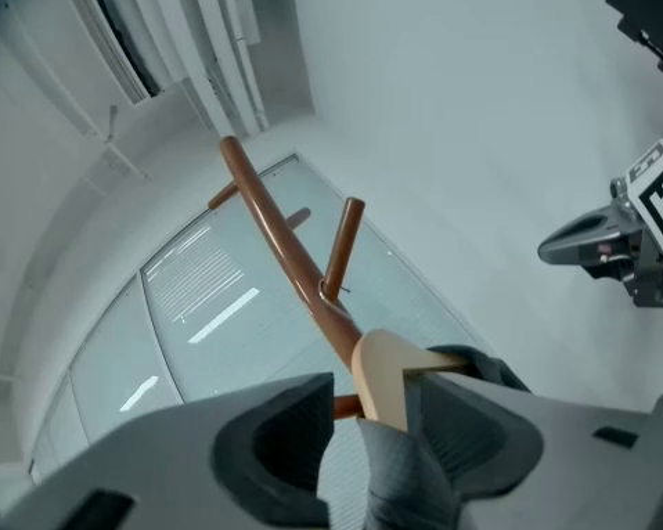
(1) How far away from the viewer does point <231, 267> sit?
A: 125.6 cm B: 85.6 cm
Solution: B
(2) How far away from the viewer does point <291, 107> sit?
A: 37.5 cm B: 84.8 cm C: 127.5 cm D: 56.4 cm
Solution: C
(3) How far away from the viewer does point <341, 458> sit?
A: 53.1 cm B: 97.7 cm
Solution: A
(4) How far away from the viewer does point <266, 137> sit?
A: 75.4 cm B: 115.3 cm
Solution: B
